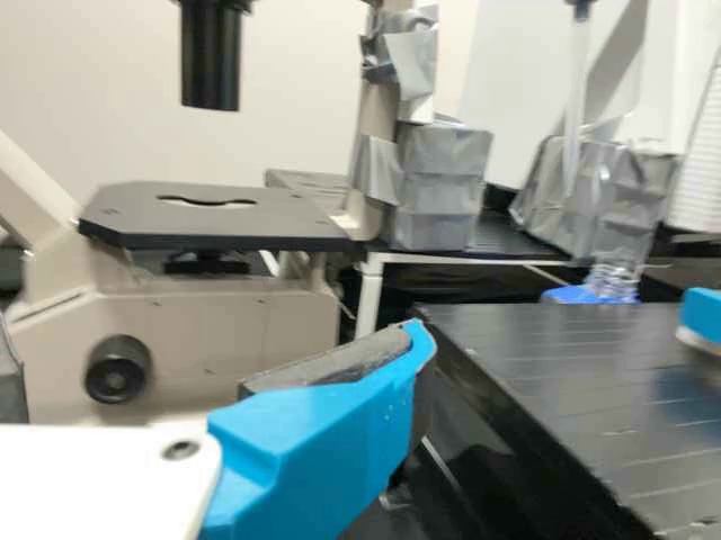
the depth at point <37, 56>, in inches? About 39.0 in from the camera.
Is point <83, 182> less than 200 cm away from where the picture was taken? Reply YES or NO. YES
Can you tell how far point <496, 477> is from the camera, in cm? Around 32.9 cm.
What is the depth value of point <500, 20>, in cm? It's 71.4 cm away.
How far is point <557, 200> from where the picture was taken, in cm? Close to 52.6 cm.
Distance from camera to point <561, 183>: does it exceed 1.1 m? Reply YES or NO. NO
